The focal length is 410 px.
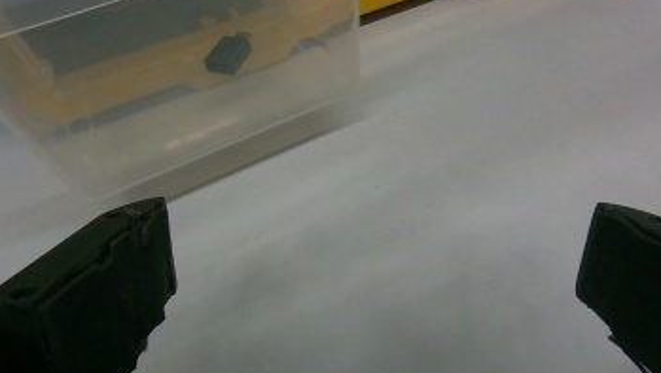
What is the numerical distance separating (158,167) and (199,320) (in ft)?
0.243

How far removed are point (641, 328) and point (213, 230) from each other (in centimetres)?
13.7

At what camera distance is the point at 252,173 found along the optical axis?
7.08 inches

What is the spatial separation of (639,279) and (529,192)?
3.64 inches

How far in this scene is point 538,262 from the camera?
0.466 ft

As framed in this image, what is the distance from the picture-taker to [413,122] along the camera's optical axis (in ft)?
0.625

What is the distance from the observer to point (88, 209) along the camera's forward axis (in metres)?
0.175

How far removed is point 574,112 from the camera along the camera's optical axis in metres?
0.185

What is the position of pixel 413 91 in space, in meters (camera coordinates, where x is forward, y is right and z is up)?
(0.204, 0.041, 0.046)

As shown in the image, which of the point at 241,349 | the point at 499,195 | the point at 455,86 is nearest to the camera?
the point at 241,349

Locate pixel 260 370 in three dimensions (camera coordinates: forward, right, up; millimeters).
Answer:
(128, -22, -58)

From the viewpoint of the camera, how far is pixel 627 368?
0.119m

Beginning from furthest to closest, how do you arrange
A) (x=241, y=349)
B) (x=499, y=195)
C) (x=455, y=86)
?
(x=455, y=86), (x=499, y=195), (x=241, y=349)

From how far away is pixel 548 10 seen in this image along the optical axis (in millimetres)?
238

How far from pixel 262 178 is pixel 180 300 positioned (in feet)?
0.194

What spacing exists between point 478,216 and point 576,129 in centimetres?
6.7

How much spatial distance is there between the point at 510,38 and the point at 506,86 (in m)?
0.041

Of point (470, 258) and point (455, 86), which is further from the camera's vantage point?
point (455, 86)

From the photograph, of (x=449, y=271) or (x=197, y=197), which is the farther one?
(x=197, y=197)

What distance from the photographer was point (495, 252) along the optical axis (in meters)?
0.146

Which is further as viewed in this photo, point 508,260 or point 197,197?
point 197,197

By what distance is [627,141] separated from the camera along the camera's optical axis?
6.80 inches

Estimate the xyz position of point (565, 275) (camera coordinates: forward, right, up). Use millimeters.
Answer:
(138, 81, -31)
